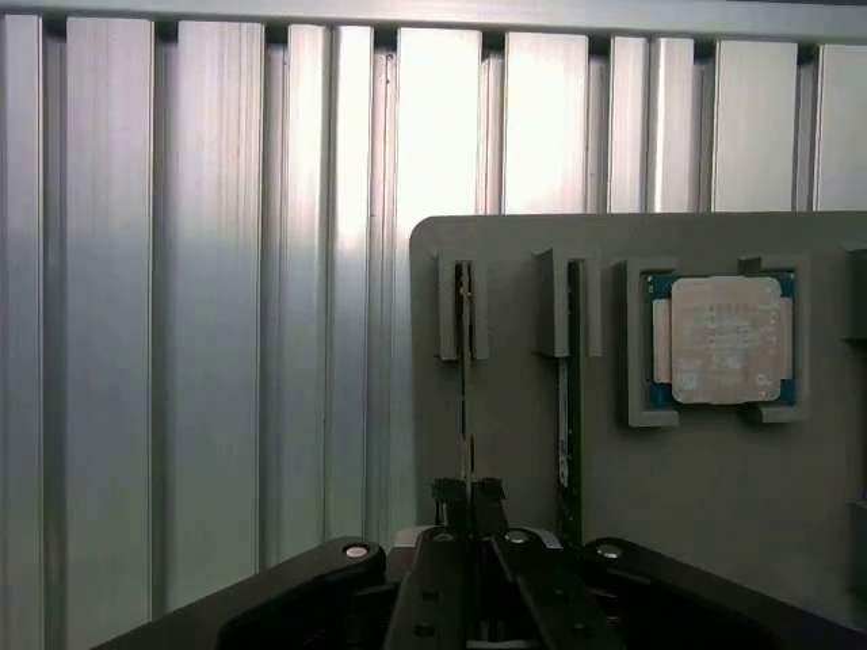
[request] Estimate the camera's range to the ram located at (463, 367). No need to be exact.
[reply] 17 centimetres
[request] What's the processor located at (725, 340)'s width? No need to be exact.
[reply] 5 centimetres
